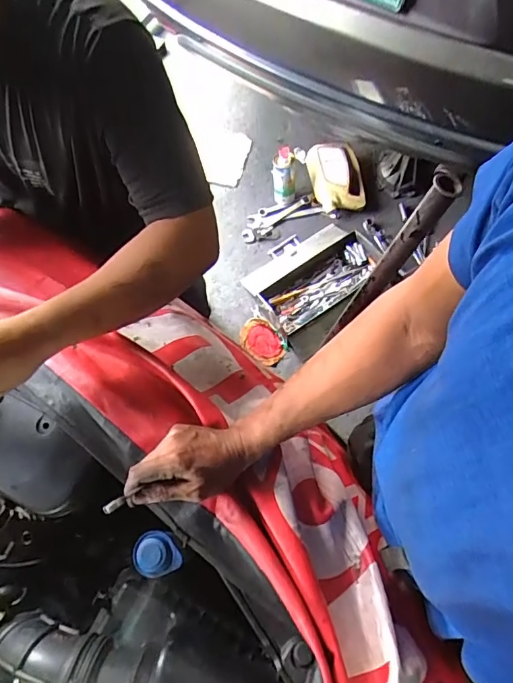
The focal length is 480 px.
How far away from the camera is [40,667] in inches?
22.21

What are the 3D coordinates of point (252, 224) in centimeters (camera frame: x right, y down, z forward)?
(-1.7, -49.4, 202.9)

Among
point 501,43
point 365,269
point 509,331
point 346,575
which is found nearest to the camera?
point 509,331

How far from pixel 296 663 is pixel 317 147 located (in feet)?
6.077

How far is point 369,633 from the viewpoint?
0.525 metres

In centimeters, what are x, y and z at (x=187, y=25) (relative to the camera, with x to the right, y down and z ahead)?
(-22.3, -101.3, 154.2)

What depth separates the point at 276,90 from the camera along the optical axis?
5.075 ft

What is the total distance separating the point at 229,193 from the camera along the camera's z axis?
201.0cm

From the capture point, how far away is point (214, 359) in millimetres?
687

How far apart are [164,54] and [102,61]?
6.746 ft

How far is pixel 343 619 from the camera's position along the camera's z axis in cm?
54.6

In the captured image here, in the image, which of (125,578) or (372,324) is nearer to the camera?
(372,324)

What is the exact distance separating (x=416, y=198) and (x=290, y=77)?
0.793m

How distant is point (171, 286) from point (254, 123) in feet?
6.285

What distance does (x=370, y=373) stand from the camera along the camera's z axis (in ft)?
1.678

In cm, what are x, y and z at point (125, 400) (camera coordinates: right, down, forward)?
(-16.5, 7.4, 60.7)

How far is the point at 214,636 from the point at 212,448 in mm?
278

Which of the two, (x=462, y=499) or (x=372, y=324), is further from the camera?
(x=372, y=324)

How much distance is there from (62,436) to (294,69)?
131.5cm

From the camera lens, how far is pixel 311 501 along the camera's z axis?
0.593 metres

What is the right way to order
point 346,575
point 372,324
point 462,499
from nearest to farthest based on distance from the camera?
1. point 462,499
2. point 372,324
3. point 346,575

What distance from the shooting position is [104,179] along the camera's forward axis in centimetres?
62.6

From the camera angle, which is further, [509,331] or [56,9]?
[56,9]
